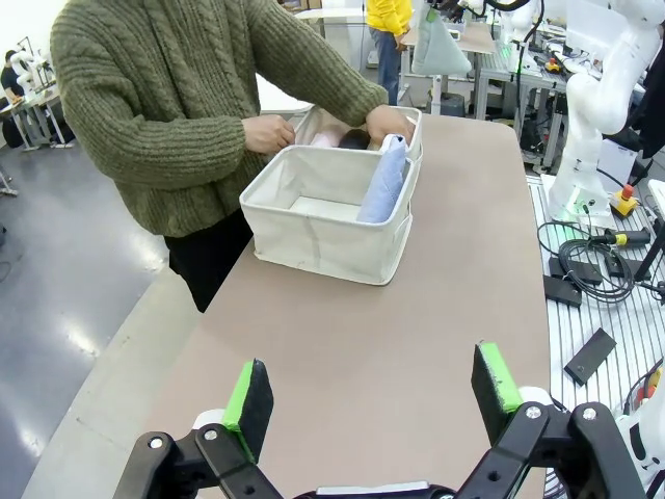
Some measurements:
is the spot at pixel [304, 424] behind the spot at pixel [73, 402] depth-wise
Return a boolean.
false
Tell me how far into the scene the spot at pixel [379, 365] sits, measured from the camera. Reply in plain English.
The estimated depth of the spot at pixel [379, 365] from the camera is 555 mm.
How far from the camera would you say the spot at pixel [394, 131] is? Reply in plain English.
The camera sees the spot at pixel [394, 131] at a depth of 828 mm.
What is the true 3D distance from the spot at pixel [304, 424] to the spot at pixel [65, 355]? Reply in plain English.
Measured in 3D, the distance from the spot at pixel [304, 424] to the spot at pixel [65, 355] is 1803 mm.
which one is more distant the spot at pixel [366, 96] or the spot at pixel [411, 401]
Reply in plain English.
Between the spot at pixel [366, 96] and the spot at pixel [411, 401], the more distant from the lens is the spot at pixel [366, 96].
